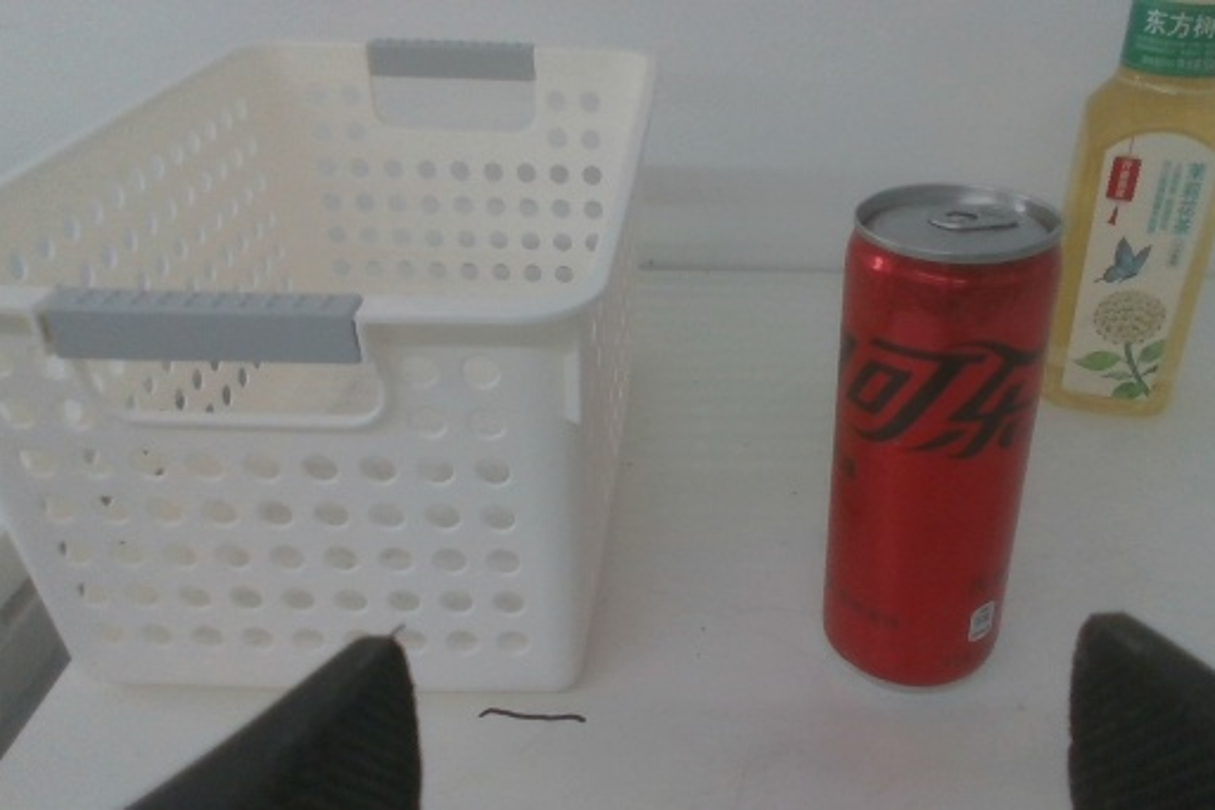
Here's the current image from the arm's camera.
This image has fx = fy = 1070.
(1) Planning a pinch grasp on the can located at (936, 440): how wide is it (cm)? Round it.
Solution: 5
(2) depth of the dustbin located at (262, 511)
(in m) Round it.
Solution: 0.28
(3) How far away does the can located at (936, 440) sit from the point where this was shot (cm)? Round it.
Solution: 29
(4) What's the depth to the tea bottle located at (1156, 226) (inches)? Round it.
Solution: 17
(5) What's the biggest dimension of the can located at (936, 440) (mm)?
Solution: 151
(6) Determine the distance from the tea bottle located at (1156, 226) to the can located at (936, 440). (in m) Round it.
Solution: 0.20
